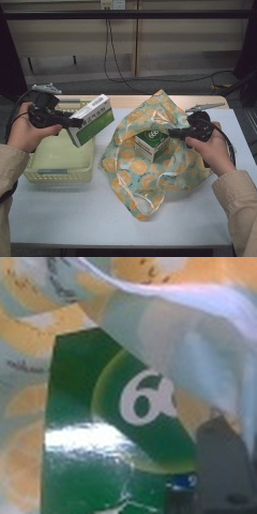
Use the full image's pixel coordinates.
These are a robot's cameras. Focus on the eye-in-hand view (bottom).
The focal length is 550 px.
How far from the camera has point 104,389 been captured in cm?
16.8

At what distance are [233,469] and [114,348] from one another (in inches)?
3.71

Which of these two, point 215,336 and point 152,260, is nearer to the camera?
point 215,336

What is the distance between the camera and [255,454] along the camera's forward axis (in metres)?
0.095

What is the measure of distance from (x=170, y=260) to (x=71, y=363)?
51mm

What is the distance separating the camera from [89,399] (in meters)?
0.168

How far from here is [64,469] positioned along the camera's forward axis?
0.156 m

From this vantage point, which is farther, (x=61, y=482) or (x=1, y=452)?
(x=1, y=452)

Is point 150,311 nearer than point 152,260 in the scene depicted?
Yes

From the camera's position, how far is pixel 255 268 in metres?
0.140

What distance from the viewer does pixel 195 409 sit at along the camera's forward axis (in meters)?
0.126

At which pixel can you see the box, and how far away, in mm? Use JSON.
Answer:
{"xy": [119, 454], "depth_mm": 151}

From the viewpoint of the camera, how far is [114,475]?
0.146 meters

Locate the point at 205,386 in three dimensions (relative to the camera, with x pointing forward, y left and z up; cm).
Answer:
(11.6, -1.7, 0.0)

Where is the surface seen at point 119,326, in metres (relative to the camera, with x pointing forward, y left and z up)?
(0.133, 0.002, 0.014)

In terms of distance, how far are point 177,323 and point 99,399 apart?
54 mm

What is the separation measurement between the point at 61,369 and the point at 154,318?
64 millimetres

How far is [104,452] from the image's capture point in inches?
6.11
